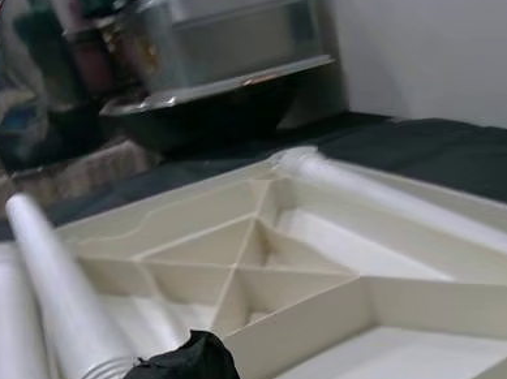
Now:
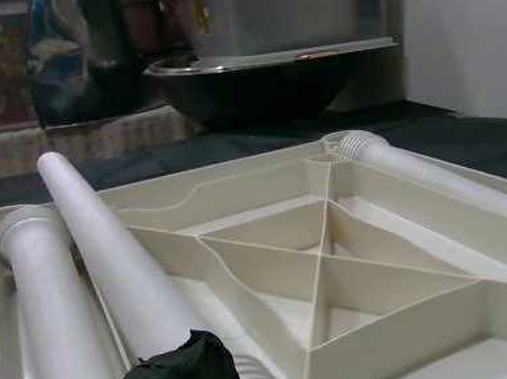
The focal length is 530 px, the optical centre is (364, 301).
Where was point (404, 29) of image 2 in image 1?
[339, 46]
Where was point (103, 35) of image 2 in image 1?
[58, 82]
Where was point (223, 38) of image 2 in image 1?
[171, 73]
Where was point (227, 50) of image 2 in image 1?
[176, 83]
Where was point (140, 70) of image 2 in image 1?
[96, 111]
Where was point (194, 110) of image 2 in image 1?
[152, 142]
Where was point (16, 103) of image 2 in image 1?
out of view
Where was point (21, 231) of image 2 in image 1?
out of view
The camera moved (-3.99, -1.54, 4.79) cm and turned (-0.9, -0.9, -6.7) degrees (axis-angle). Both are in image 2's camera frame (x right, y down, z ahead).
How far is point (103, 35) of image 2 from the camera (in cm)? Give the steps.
Same point in image 1: (58, 82)
Lens distortion: small
With the camera's turn undone = (58, 82) rotated by (0.9, 0.9, 6.7) degrees = (95, 40)
Parallax in x = 95 - 103 = -8 px, too small to triangulate
Depth by eye: about 88.9 cm
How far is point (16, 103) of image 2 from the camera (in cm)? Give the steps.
Same point in image 1: out of view, so can't triangulate
Depth by eye: about 87.4 cm
